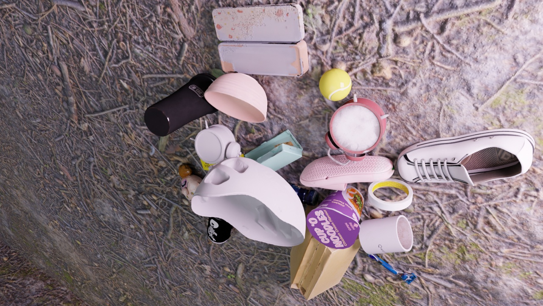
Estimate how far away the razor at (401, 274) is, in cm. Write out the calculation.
Edges: (369, 254), (411, 283)
Physical size across the view: about 13.3 cm
Size in pixels = sqrt((411 - 369)^2 + (283 - 254)^2) = 51 px
Focal length: about 390 px
Distance = focal length * physical size / size in pixels = 390 * 13.3 / 51 = 101.7 cm
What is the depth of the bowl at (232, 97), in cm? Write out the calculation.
Edges: (204, 97), (267, 97)
Physical size across the view: about 14.5 cm
Size in pixels = 267 - 204 = 63 px
Distance = focal length * physical size / size in pixels = 390 * 14.5 / 63 = 89.8 cm
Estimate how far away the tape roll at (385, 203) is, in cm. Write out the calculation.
Edges: (368, 195), (412, 195)
Physical size across the view: about 9.9 cm
Size in pixels = 412 - 368 = 44 px
Distance = focal length * physical size / size in pixels = 390 * 9.9 / 44 = 87.8 cm
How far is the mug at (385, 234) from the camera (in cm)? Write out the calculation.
Edges: (358, 235), (413, 235)
Physical size across the view: about 13.1 cm
Size in pixels = 413 - 358 = 55 px
Distance = focal length * physical size / size in pixels = 390 * 13.1 / 55 = 92.9 cm
